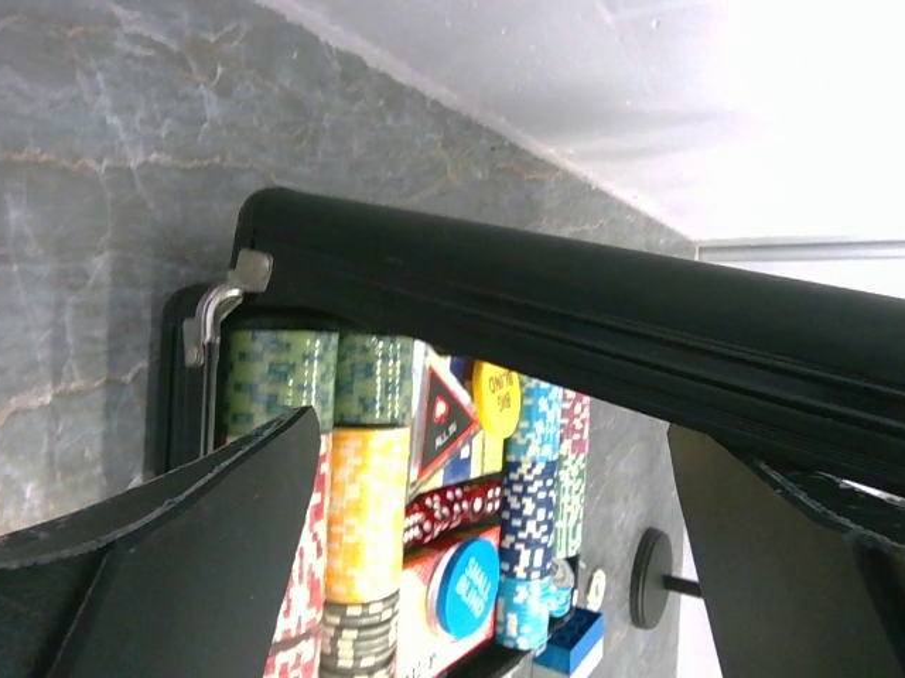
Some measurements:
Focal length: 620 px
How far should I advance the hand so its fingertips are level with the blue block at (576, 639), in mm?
About 39 mm
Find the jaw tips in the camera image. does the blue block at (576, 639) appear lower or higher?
Lower
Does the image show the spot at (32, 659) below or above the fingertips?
Below
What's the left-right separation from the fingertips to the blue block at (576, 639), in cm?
Right: 5.9 cm
